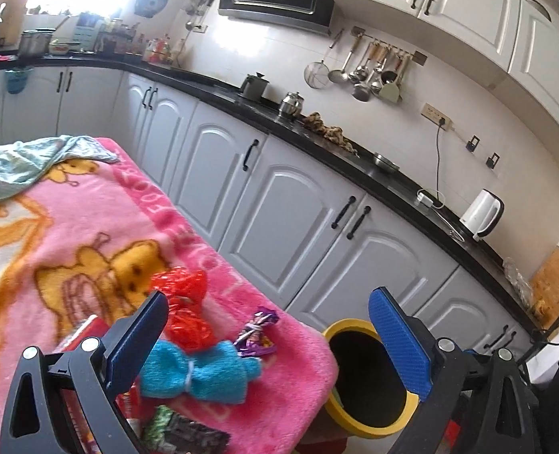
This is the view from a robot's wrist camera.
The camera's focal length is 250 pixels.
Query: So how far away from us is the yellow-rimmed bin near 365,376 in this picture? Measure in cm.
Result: Somewhere near 51.7 centimeters.
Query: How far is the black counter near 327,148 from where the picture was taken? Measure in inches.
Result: 31.1 inches from the camera.
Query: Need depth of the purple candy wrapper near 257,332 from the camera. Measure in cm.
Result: Approximately 29.3 centimeters.
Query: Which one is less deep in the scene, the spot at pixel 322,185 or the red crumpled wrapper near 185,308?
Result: The red crumpled wrapper near 185,308.
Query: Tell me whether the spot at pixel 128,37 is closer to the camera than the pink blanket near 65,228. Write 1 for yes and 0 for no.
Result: 0
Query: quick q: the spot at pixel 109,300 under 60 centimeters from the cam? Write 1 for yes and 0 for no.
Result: 1
